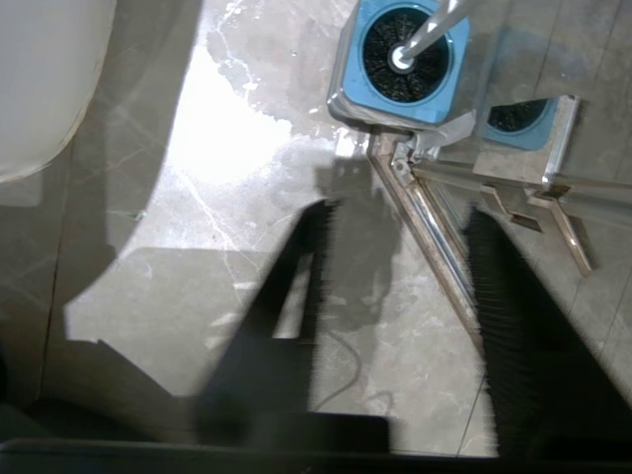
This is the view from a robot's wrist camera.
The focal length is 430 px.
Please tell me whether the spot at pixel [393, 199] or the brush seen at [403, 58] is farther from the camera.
The spot at pixel [393, 199]
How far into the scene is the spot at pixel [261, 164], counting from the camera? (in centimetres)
54.3 centimetres
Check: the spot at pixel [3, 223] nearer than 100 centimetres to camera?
Yes
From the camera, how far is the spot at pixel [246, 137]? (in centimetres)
53.5 centimetres
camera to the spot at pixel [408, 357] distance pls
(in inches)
24.0 inches
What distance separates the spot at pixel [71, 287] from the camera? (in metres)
0.559 metres
